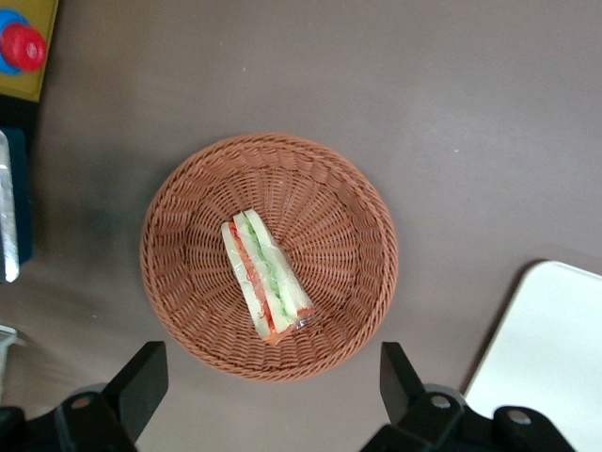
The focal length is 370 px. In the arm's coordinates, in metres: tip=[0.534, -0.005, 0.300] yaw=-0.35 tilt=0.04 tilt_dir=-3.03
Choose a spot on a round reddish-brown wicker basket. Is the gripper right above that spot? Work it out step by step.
Round reddish-brown wicker basket: pixel (188, 198)
Where the gripper would land: (301, 231)
Error right in the picture ≈ -0.130 m
Error up in the picture ≈ 0.042 m
Picture right, in the arm's axes = (cos(yaw), sin(yaw)) = (cos(-0.35), sin(-0.35)) = (0.939, -0.343)
Picture up, in the arm's axes = (-sin(yaw), cos(yaw)) = (0.343, 0.939)
Move = error right × picture right + error up × picture up = -0.130 × (0.939, -0.343) + 0.042 × (0.343, 0.939) = (-0.108, 0.084) m
Target = tip + move = (0.534, -0.005) + (-0.108, 0.084) = (0.426, 0.079) m
Distance to move = √((-0.108)² + 0.084²) = 0.137 m
Lined up (within 0.02 m)? 0.137 ≥ 0.02, so no
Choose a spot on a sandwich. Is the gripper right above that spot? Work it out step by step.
Sandwich: pixel (263, 279)
Where the gripper would land: (301, 231)
Error right in the picture ≈ -0.036 m
Error up in the picture ≈ -0.036 m
Picture right, in the arm's axes = (cos(yaw), sin(yaw)) = (cos(-0.35), sin(-0.35)) = (0.939, -0.343)
Picture up, in the arm's axes = (-sin(yaw), cos(yaw)) = (0.343, 0.939)
Move = error right × picture right + error up × picture up = -0.036 × (0.939, -0.343) + (-0.036) × (0.343, 0.939) = (-0.046, -0.021) m
Target = tip + move = (0.534, -0.005) + (-0.046, -0.021) = (0.488, -0.026) m
Distance to move = √((-0.046)² + (-0.021)²) = 0.051 m
Lined up (within 0.02 m)? 0.051 ≥ 0.02, so no
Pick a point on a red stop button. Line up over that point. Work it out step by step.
Red stop button: pixel (23, 47)
Where the gripper would land: (301, 231)
Error right in the picture ≈ -0.264 m
Error up in the picture ≈ 0.193 m
Picture right, in the arm's axes = (cos(yaw), sin(yaw)) = (cos(-0.35), sin(-0.35)) = (0.939, -0.343)
Picture up, in the arm's axes = (-sin(yaw), cos(yaw)) = (0.343, 0.939)
Move = error right × picture right + error up × picture up = -0.264 × (0.939, -0.343) + 0.193 × (0.343, 0.939) = (-0.182, 0.272) m
Target = tip + move = (0.534, -0.005) + (-0.182, 0.272) = (0.352, 0.267) m
Distance to move = √((-0.182)² + 0.272²) = 0.327 m
Already lined up (within 0.02 m)? 0.327 ≥ 0.02, so no
